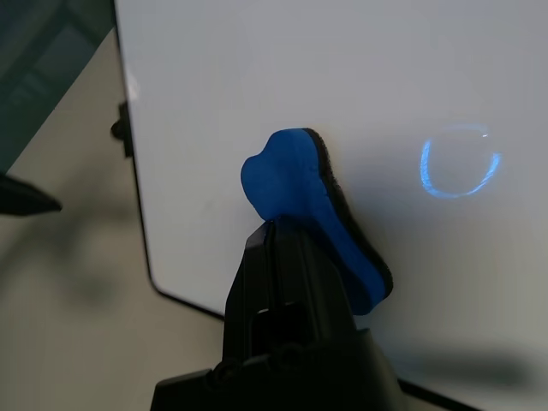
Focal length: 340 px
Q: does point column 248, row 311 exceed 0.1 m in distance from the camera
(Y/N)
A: N.
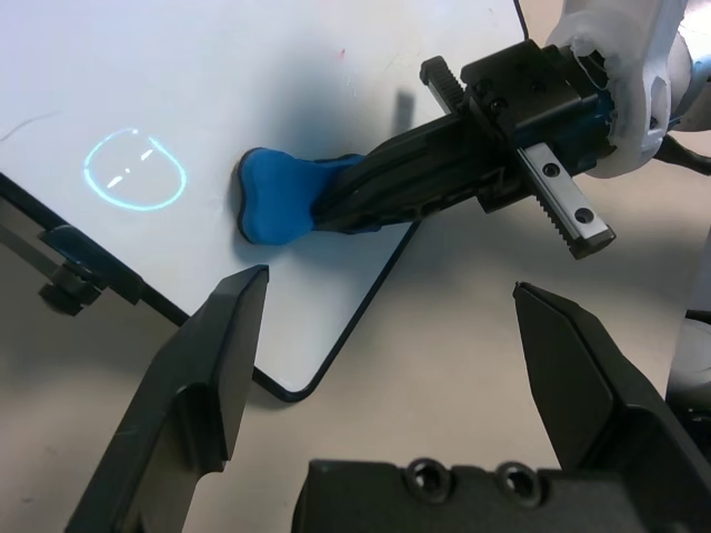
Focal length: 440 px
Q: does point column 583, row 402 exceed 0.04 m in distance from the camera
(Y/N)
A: Y.
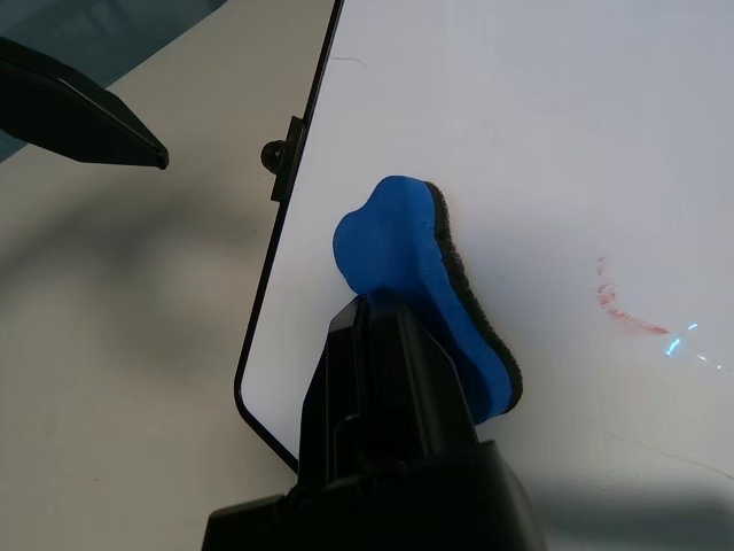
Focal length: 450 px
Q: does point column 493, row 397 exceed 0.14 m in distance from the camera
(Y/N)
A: N.
